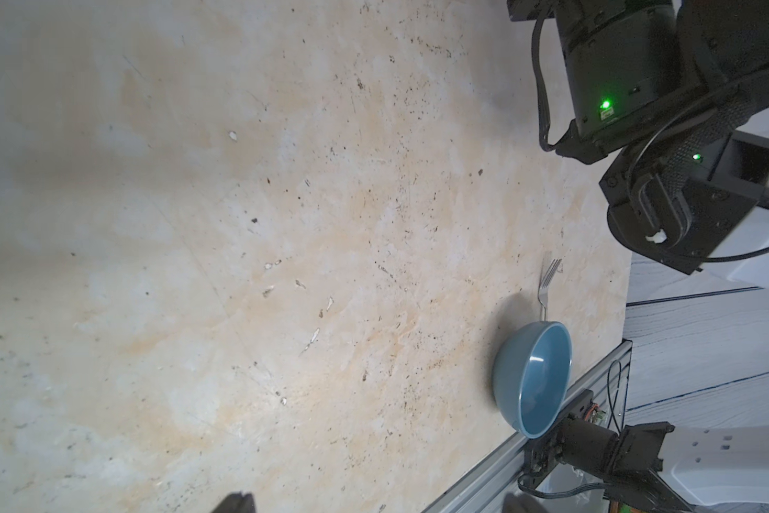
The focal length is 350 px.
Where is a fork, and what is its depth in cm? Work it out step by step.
Pixel: (554, 266)
Edge pixels: (540, 310), (553, 260)
Span in pixels = √((553 − 540)² + (310 − 260)²) = 52 px
Actual span ≈ 5.8 cm
Distance = focal length × actual span / span in pixels = 350 × 5.8 / 52 = 39.0 cm
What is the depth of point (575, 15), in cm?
20.4
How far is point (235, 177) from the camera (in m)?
0.182
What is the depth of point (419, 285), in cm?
28.2
